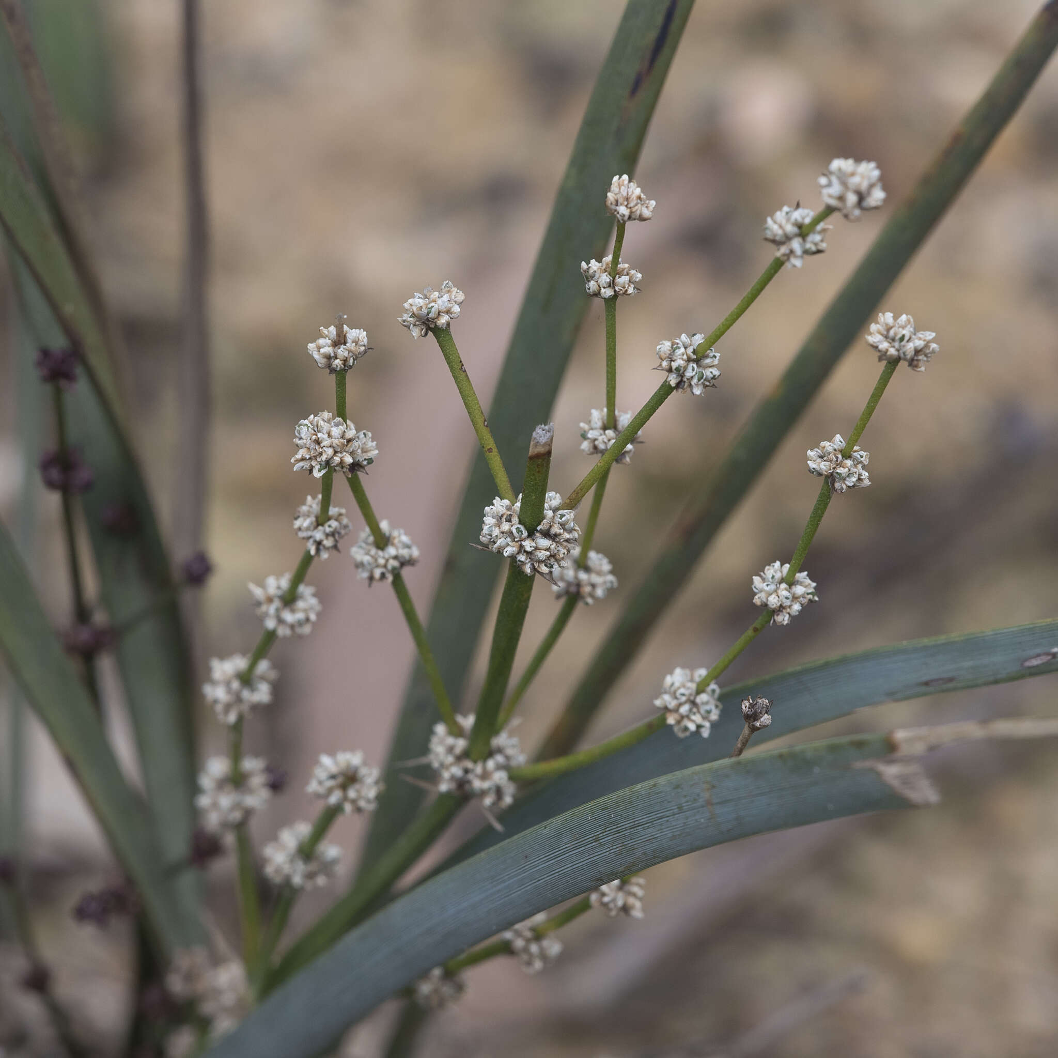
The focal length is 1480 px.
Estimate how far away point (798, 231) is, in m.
0.20
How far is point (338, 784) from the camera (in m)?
0.23
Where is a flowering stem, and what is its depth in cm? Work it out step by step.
Pixel: (668, 388)
Opposite edges: (564, 504), (828, 206)
Apparent size = sqrt((828 - 564)^2 + (504 - 206)^2) = 398 px
Physical size ≈ 5.4 cm
Depth = focal length * physical size / apparent size = 1480 * 5.4 / 398 = 20.1 cm
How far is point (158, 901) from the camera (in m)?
0.29
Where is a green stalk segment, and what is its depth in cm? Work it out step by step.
Pixel: (512, 600)
Opposite edges: (480, 759), (547, 425)
Apparent size = sqrt((547 - 480)^2 + (759 - 425)^2) = 341 px
Physical size ≈ 4.9 cm
Depth = focal length * physical size / apparent size = 1480 * 4.9 / 341 = 21.3 cm
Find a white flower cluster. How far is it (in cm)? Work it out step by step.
Pixel: (526, 542)
Opposite edges: (481, 525), (575, 544)
Apparent size = sqrt((575 - 481)^2 + (544 - 525)^2) = 96 px
Physical size ≈ 1.3 cm
Depth = focal length * physical size / apparent size = 1480 * 1.3 / 96 = 20.0 cm
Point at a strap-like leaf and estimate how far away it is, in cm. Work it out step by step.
Pixel: (139, 603)
Opposite edges: (17, 265), (197, 899)
Apparent size = sqrt((197 - 17)^2 + (899 - 265)^2) = 659 px
Physical size ≈ 12.9 cm
Depth = focal length * physical size / apparent size = 1480 * 12.9 / 659 = 29.0 cm
